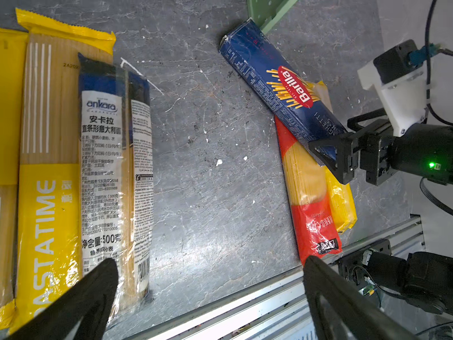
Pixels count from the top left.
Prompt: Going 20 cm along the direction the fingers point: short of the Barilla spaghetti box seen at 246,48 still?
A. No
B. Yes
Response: B. Yes

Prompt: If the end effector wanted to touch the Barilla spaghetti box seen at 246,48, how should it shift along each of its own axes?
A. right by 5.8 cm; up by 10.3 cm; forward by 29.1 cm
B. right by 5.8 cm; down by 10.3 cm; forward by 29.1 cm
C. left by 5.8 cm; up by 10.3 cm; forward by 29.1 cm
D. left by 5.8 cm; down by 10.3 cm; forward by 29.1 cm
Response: A. right by 5.8 cm; up by 10.3 cm; forward by 29.1 cm

